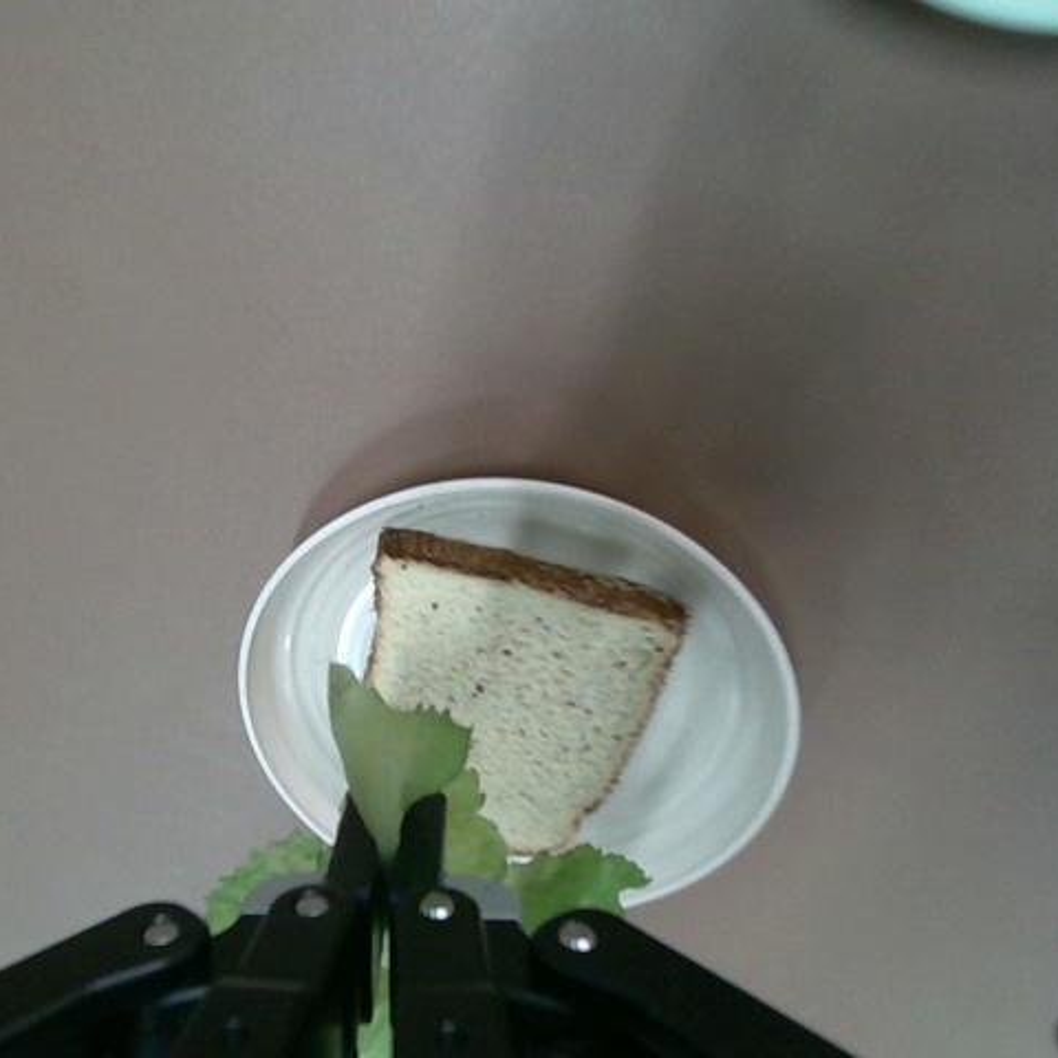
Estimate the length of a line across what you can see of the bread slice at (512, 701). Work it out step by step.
Actual size: about 10.0 cm
Endpoints: (370, 665), (639, 733)
Size in pixels = sqrt((639 - 370)^2 + (733 - 665)^2) = 277 px
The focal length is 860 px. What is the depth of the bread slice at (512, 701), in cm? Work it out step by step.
Distance = focal length * actual size / size in pixels = 860 * 10.0 / 277 = 31.0 cm
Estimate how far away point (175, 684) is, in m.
0.356
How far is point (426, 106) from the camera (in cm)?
23.5
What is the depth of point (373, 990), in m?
0.130
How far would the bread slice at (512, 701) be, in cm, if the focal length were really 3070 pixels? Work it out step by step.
Distance = focal length * actual size / size in pixels = 3070 * 10.0 / 277 = 110.8 cm
